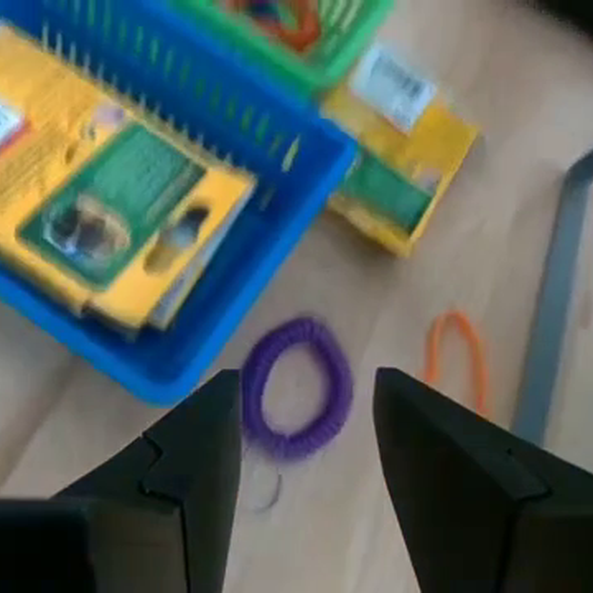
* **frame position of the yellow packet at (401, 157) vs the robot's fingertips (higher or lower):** higher
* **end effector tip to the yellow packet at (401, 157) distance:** 17.6 cm
